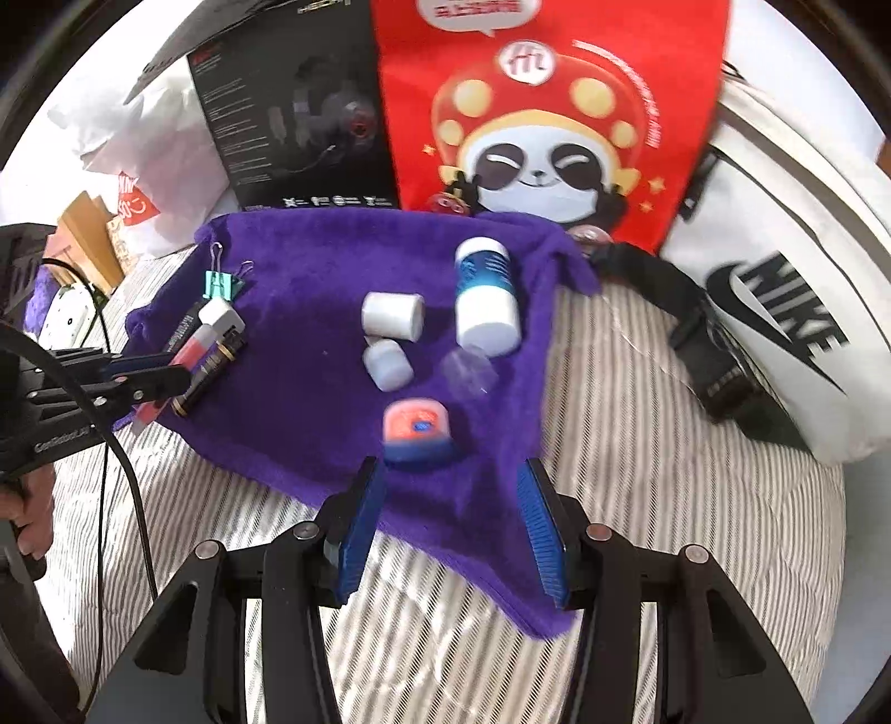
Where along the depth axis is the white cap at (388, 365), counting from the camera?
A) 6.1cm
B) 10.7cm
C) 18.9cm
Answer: C
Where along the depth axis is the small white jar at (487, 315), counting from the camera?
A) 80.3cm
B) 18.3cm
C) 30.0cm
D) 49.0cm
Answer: B
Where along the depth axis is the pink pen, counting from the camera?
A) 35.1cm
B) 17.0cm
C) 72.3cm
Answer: B
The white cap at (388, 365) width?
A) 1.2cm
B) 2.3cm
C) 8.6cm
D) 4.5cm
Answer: B
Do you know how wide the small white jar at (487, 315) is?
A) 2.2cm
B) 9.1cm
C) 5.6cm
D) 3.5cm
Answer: D
